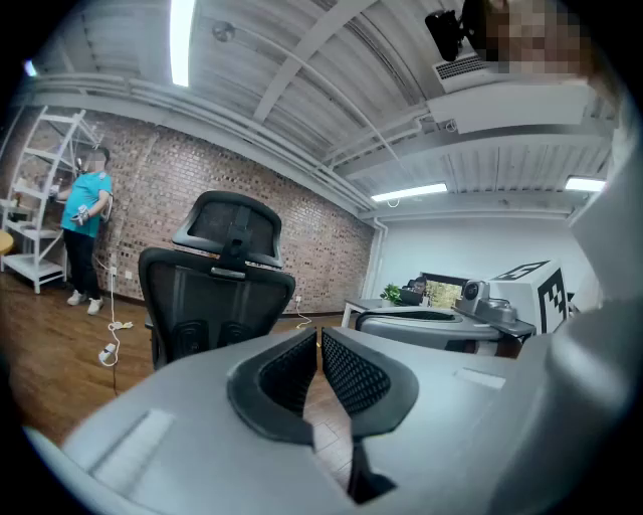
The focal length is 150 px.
camera-to-point (406, 264) minus camera-to-point (324, 133)?

125 centimeters more distance.

What's the depth to point (420, 179)?

Estimated at 234 centimeters.

Is point (192, 218) nearer the camera than point (311, 291), or is it the reverse?

Point (192, 218).

